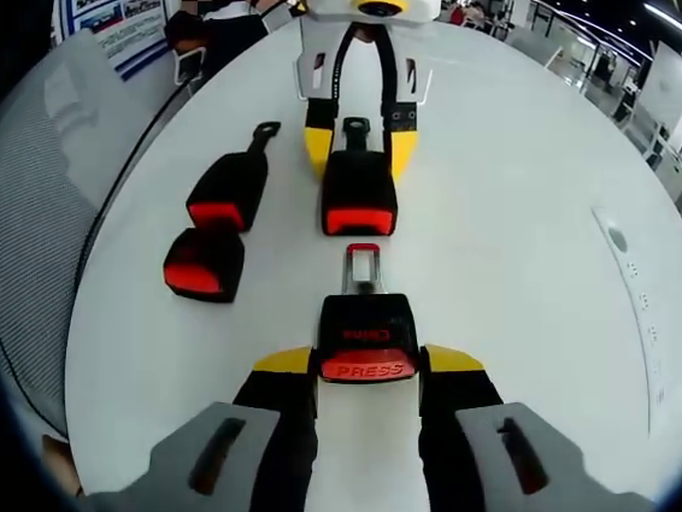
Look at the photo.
(1) Is the spot at (x=486, y=218) nearer than 20 inches to the camera or not? Reply YES or NO.
Solution: YES.
(2) Determine whether the spot at (x=190, y=317) is located at a distance greater than 3.5 inches from the camera. Reply YES or NO.
Solution: YES.
(3) Checking: how far is the spot at (x=431, y=249) from my camera right now?
Solution: ~7.0 inches.
(4) Which of the spot at (x=483, y=174) and the spot at (x=319, y=260) is at the greater distance from the camera?
Solution: The spot at (x=483, y=174).
